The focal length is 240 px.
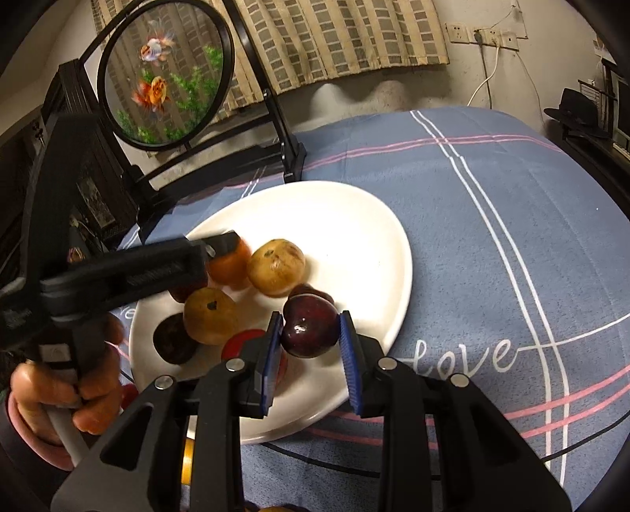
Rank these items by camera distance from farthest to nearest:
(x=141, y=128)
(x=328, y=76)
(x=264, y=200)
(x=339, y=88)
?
(x=339, y=88) → (x=328, y=76) → (x=141, y=128) → (x=264, y=200)

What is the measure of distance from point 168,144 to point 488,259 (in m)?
0.488

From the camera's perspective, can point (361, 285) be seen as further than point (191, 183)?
No

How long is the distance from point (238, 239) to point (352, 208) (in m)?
0.103

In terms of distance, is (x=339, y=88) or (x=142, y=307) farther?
(x=339, y=88)

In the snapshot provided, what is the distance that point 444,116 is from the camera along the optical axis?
1.101ft

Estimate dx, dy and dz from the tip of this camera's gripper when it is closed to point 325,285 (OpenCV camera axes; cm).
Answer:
(0.9, -1.5, 5.6)

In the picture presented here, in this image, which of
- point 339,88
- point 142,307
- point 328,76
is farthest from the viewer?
point 339,88

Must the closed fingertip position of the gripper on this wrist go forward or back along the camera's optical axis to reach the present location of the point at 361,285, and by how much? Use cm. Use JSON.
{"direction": "forward", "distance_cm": 4.3}

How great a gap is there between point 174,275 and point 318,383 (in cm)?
9.9

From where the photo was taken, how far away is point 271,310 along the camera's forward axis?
18.6cm

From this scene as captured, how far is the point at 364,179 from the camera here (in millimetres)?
274

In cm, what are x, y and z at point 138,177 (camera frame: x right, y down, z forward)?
(-38.0, -17.5, 41.0)

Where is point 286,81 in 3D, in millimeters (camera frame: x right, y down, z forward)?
(-90, -628, 696)

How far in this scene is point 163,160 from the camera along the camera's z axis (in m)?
1.123

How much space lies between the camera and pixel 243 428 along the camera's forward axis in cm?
10.6

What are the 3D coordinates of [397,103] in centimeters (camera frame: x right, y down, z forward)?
(34.1, -60.8, 77.7)

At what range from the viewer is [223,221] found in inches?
10.86

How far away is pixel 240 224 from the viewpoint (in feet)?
0.897

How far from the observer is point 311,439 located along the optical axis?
4.42 inches

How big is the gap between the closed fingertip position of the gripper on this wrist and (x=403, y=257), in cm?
6.9

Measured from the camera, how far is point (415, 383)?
6.3 centimetres

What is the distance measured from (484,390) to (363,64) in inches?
37.33

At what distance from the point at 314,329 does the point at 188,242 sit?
0.072 meters

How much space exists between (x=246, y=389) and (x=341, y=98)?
3.321 feet

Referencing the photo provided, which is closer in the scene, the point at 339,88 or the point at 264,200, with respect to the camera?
the point at 264,200

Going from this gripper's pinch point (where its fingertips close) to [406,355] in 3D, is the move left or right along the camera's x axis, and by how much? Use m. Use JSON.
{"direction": "right", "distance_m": 0.056}
